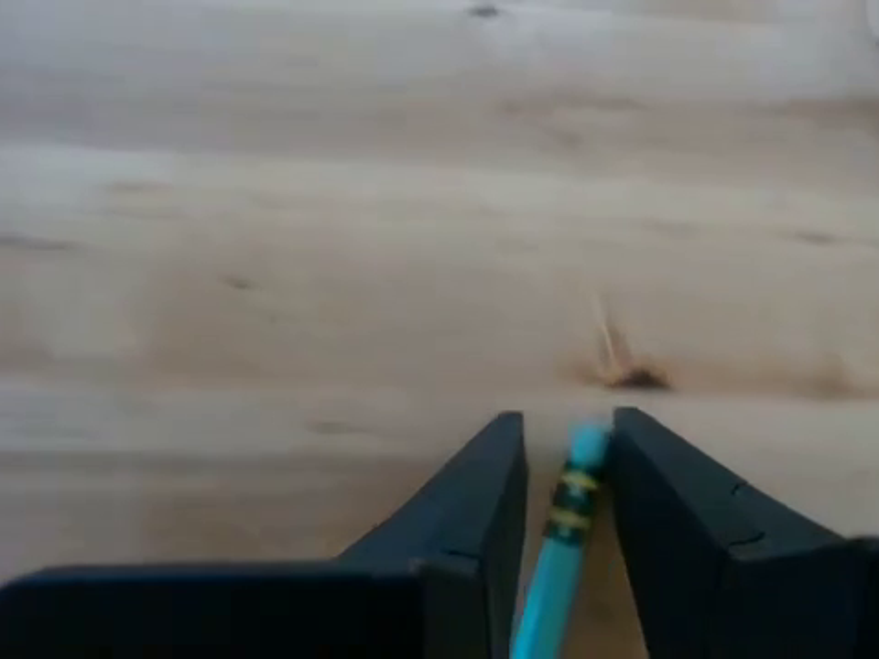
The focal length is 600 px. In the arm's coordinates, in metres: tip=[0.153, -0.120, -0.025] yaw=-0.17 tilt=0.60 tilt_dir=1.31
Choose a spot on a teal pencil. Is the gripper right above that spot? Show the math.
Teal pencil: pixel (563, 522)
Spot straight below the gripper: (561, 435)
Offset right in the picture: about 0.000 m
Offset up in the picture: about -0.015 m
Picture right, in the arm's axes = (cos(yaw), sin(yaw)) = (cos(-0.17), sin(-0.17)) = (0.986, -0.169)
Picture up, in the arm's axes = (-sin(yaw), cos(yaw)) = (0.169, 0.986)
Move = offset right * picture right + offset up * picture up = 0.000 * (0.986, -0.169) + (-0.015) * (0.169, 0.986) = (-0.003, -0.015) m
New position = tip + move = (0.153, -0.120) + (-0.003, -0.015) = (0.150, -0.135) m
Distance to move = sqrt((-0.003)^2 + (-0.015)^2) = 0.015 m
Lined up (within 0.02 m)? 0.015 < 0.02, so yes
